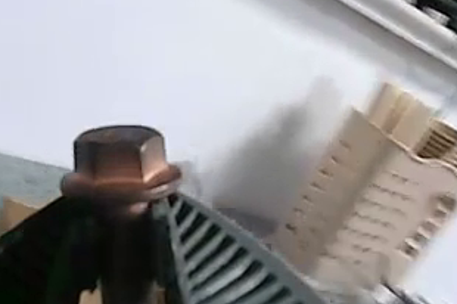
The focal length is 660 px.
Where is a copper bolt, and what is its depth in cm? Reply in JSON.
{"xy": [123, 171], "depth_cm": 12.1}
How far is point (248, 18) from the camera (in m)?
0.575
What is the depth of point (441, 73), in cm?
70.1
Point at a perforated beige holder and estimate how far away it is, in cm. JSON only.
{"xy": [398, 171], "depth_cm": 55.6}
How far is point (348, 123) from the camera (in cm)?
60.1
